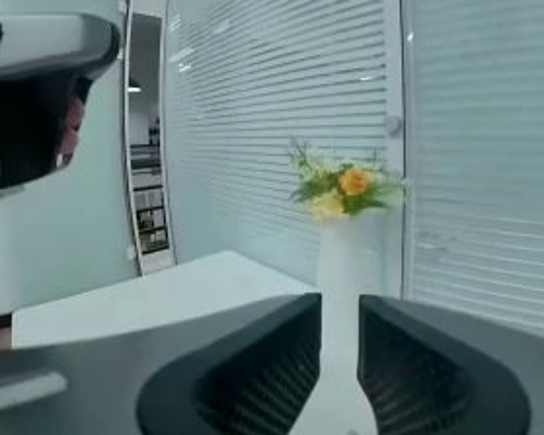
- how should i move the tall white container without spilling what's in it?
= grip it gently and keep it upright
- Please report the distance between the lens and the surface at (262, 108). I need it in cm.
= 74.7
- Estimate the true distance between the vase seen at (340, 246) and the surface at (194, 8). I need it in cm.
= 106.4
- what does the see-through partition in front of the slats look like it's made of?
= probably glass
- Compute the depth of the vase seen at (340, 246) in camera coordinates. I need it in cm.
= 46.0
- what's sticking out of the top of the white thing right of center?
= a bunch of flowers
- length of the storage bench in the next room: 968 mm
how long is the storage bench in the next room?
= the storage bench is 968 mm long.
